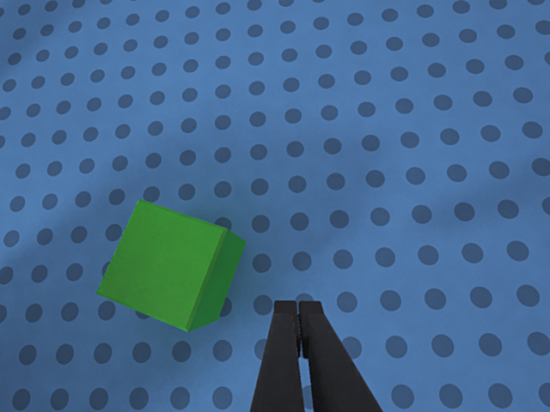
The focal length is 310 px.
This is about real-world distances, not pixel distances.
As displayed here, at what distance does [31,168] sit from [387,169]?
0.611 feet

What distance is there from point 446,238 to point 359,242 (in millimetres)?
38

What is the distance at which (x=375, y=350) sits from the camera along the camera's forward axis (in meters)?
0.130

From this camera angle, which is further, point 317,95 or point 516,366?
point 317,95

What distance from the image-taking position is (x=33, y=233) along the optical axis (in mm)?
160

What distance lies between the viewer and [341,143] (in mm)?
154

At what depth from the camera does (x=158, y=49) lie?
18.0 centimetres

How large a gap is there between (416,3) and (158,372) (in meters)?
0.225

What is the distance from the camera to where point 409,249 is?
5.47 inches

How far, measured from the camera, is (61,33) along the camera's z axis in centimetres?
19.1

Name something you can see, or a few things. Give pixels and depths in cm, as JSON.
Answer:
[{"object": "cube", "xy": [172, 267], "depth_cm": 11.0}]

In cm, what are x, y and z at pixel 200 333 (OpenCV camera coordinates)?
(-3.3, 5.7, 13.9)

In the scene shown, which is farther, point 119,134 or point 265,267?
point 119,134

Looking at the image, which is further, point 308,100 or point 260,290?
point 308,100

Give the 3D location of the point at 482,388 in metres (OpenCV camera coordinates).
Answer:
(0.082, 0.072, 0.123)

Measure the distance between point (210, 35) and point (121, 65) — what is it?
2.12 inches

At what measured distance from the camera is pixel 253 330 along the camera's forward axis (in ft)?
0.451

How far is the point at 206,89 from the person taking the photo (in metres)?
0.170
